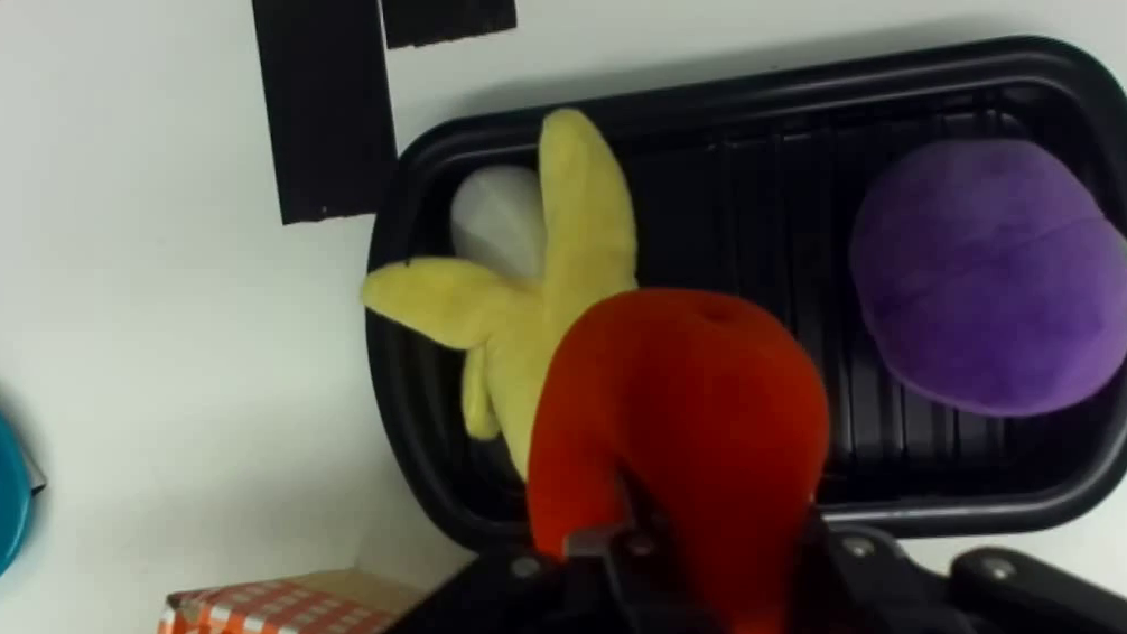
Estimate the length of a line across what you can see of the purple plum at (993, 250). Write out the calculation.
Physical size ≈ 7.3 cm
Edges: (991, 139), (997, 416)
Apparent size = sqrt((997 - 991)^2 + (416 - 139)^2) = 277 px
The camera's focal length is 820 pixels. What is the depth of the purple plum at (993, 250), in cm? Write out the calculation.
Distance from the camera = focal length * physical size / apparent size = 820 * 7.3 / 277 = 21.6 cm
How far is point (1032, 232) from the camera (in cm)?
19.9
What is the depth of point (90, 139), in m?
0.33
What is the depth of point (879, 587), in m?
0.11
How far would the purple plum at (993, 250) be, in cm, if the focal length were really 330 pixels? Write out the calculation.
Distance from the camera = focal length * physical size / apparent size = 330 * 7.3 / 277 = 8.7 cm
